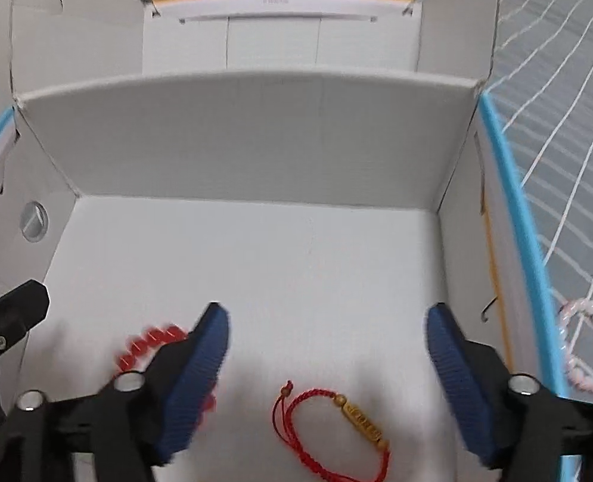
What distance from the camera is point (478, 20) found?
178 millimetres

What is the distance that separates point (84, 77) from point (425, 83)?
1.017ft

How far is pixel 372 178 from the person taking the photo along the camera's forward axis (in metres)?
0.248

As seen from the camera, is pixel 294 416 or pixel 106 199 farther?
pixel 106 199

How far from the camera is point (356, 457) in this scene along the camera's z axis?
0.608 ft

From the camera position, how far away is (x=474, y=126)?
18.3 centimetres

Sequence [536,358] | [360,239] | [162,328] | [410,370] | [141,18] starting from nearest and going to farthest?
[536,358] → [410,370] → [162,328] → [360,239] → [141,18]

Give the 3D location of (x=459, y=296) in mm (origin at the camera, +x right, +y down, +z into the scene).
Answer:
(99, 35, 208)

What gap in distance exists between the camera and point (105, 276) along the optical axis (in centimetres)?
26.2

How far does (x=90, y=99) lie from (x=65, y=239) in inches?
5.43

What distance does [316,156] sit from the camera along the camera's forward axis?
0.780ft

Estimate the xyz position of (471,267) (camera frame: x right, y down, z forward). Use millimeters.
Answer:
(96, 15, 186)

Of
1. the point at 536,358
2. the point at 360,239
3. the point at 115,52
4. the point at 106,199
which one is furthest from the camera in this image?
the point at 115,52

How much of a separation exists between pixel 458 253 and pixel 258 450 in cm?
17.3

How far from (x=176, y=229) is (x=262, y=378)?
0.134m

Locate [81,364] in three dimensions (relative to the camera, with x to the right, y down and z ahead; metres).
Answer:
(-0.159, 0.091, 0.225)

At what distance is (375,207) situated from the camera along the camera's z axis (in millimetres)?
276

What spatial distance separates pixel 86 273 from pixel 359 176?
0.227 metres

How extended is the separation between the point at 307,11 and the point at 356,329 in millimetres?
345

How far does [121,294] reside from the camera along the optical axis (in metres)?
0.253

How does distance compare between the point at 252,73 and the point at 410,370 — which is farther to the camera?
the point at 410,370

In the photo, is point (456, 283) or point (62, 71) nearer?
point (456, 283)

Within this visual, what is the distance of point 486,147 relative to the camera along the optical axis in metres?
0.165
